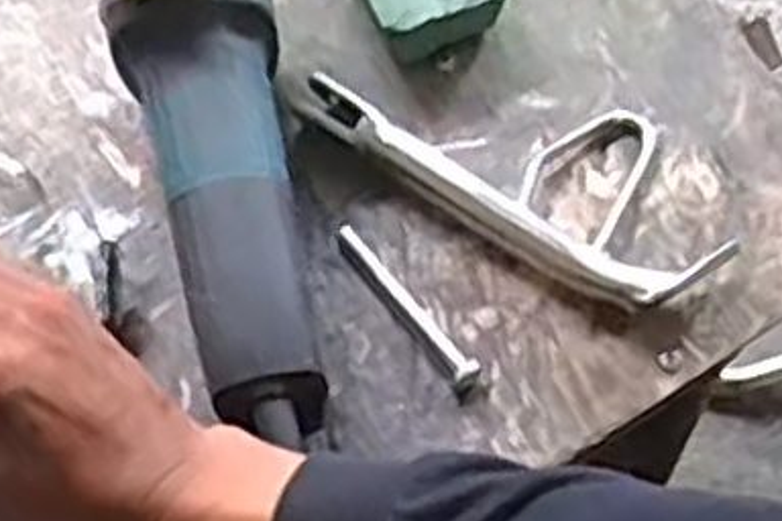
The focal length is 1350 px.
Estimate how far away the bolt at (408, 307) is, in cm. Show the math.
Edge pixels: (341, 224), (480, 395)
True size ~ 9.7 cm
Size in the image = sqrt((480 - 341)**2 + (395 - 224)**2) = 220 px
Depth = focal length * true size / size in the image = 1350 * 9.7 / 220 = 59.5 cm
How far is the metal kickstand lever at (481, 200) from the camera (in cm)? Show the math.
Edge pixels: (315, 70), (684, 300)
True size ~ 19.6 cm
Size in the image = sqrt((684 - 315)**2 + (300 - 70)**2) = 435 px
Depth = focal length * true size / size in the image = 1350 * 19.6 / 435 = 60.8 cm
